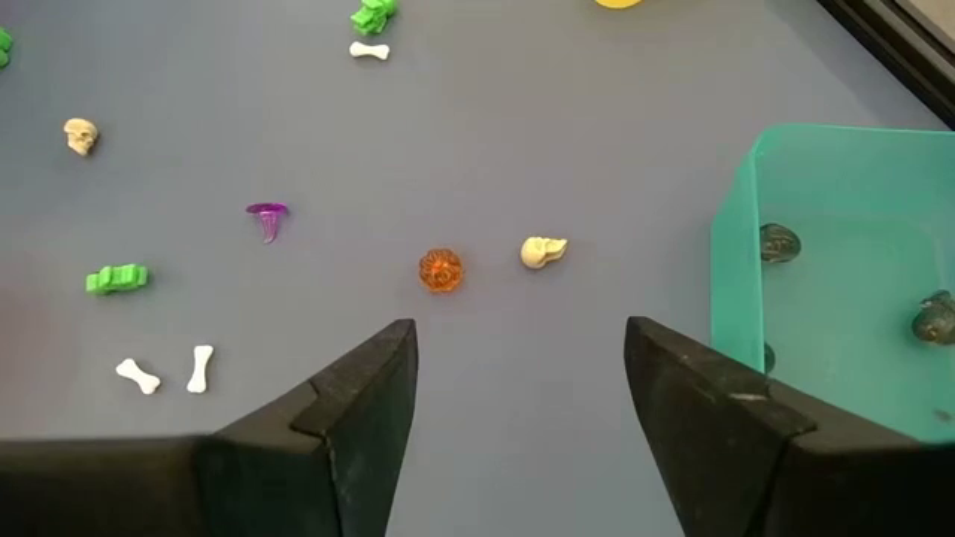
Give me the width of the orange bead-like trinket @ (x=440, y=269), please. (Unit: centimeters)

2.3 centimeters

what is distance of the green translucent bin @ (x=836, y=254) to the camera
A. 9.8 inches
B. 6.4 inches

A

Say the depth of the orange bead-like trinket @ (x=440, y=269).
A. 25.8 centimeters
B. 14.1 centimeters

A

